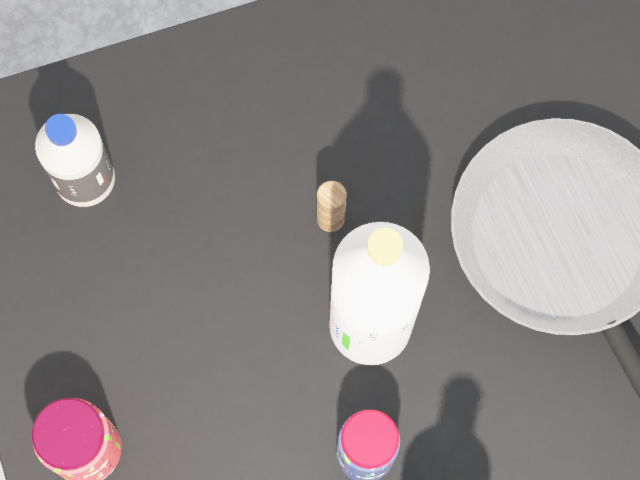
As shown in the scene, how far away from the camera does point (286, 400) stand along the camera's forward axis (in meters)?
1.445

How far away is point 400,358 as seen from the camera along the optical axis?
1.458m

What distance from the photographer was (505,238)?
4.894 ft

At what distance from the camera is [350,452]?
131.2cm

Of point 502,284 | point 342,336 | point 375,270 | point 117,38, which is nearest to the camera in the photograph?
point 375,270

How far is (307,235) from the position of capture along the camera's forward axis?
1496mm

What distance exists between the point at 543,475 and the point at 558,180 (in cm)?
32.3

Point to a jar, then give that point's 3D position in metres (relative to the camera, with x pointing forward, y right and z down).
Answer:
(367, 445), at (1.314, 0.046, 0.197)

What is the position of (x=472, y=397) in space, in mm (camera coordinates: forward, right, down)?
(1447, 161, 166)

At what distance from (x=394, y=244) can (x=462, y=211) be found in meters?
0.319

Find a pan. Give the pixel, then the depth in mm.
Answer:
[555,230], 1495 mm

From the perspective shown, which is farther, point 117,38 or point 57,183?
point 117,38

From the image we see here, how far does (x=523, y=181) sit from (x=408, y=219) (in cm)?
13.4

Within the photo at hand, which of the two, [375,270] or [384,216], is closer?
[375,270]

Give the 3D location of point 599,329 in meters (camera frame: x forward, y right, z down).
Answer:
(1.422, 0.290, 0.093)

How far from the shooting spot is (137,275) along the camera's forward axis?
4.862ft

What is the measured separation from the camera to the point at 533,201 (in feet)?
4.933

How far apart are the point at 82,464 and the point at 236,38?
1.727ft

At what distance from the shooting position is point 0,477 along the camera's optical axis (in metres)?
2.150
